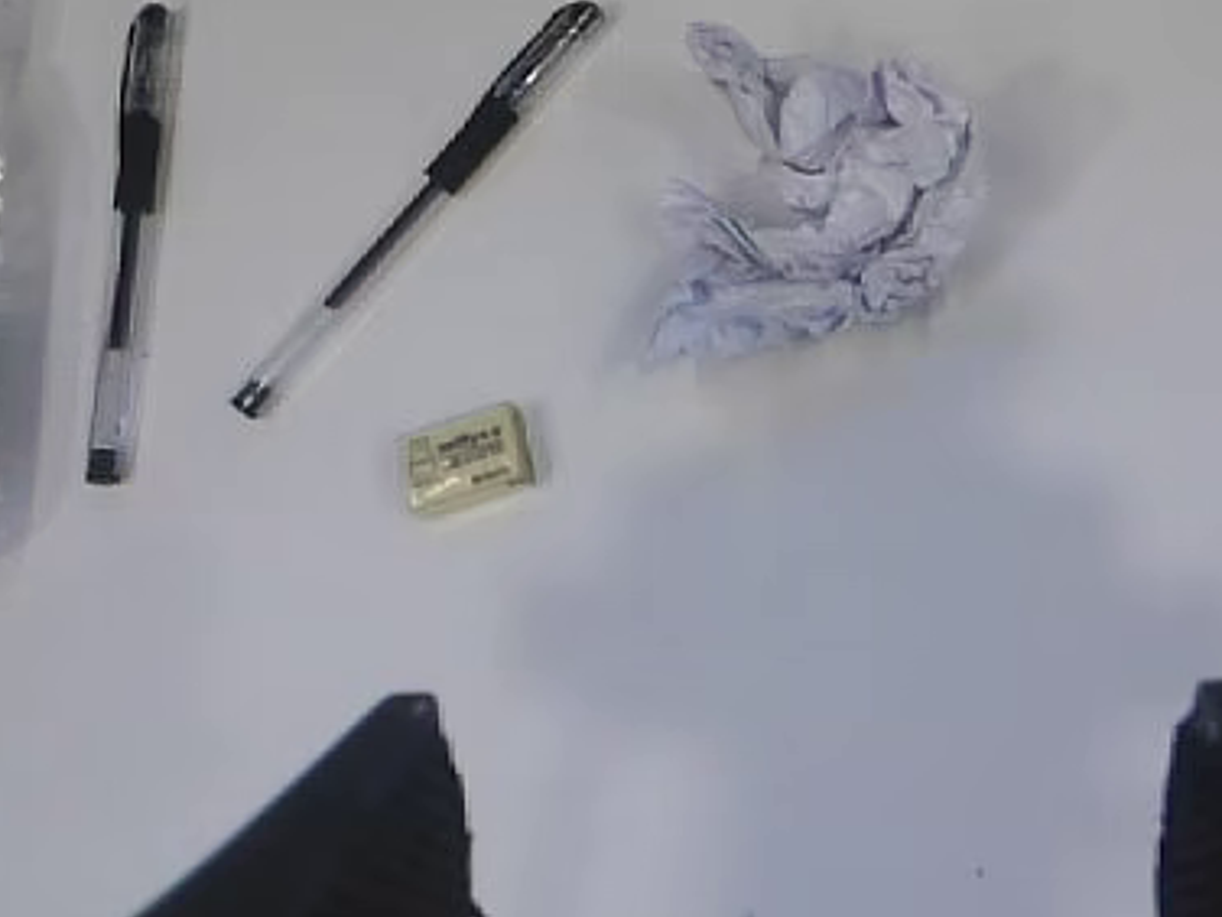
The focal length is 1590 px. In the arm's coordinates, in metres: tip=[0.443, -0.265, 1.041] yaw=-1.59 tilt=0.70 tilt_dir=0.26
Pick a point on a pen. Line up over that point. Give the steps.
Pen: at (573, 24)
Where the gripper would land: (1033, 768)
Gap right in the picture ~ -0.123 m
Gap up in the picture ~ 0.208 m
Picture right, in the arm's axes = (cos(yaw), sin(yaw)) = (cos(-1.59), sin(-1.59)) = (-0.019, -1.000)
Picture up, in the arm's axes = (-sin(yaw), cos(yaw)) = (1.000, -0.019)
Move = gap right * picture right + gap up * picture up = -0.123 * (-0.019, -1.000) + 0.208 * (1.000, -0.019) = (0.210, 0.119) m
Goal = tip + move = (0.443, -0.265) + (0.210, 0.119) = (0.653, -0.146) m
Distance to move = sqrt(0.210**2 + 0.119**2) = 0.241 m
Already lined up (within 0.02 m)? 0.241 >= 0.02, so no
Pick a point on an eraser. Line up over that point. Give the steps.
Eraser: at (472, 460)
Where the gripper would land: (1033, 768)
Gap right in the picture ~ -0.141 m
Gap up in the picture ~ 0.078 m
Picture right, in the arm's axes = (cos(yaw), sin(yaw)) = (cos(-1.59), sin(-1.59)) = (-0.019, -1.000)
Picture up, in the arm's axes = (-sin(yaw), cos(yaw)) = (1.000, -0.019)
Move = gap right * picture right + gap up * picture up = -0.141 * (-0.019, -1.000) + 0.078 * (1.000, -0.019) = (0.081, 0.140) m
Goal = tip + move = (0.443, -0.265) + (0.081, 0.140) = (0.524, -0.125) m
Distance to move = sqrt(0.081**2 + 0.140**2) = 0.162 m
Already lined up (within 0.02 m)? 0.162 >= 0.02, so no
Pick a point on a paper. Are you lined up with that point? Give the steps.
Paper: at (849, 225)
Where the gripper would land: (1033, 768)
Gap right in the picture ~ -0.039 m
Gap up in the picture ~ 0.131 m
Picture right, in the arm's axes = (cos(yaw), sin(yaw)) = (cos(-1.59), sin(-1.59)) = (-0.019, -1.000)
Picture up, in the arm's axes = (-sin(yaw), cos(yaw)) = (1.000, -0.019)
Move = gap right * picture right + gap up * picture up = -0.039 * (-0.019, -1.000) + 0.131 * (1.000, -0.019) = (0.132, 0.037) m
Goal = tip + move = (0.443, -0.265) + (0.132, 0.037) = (0.575, -0.228) m
Distance to move = sqrt(0.132**2 + 0.037**2) = 0.137 m
Lined up (within 0.02 m)? 0.137 >= 0.02, so no
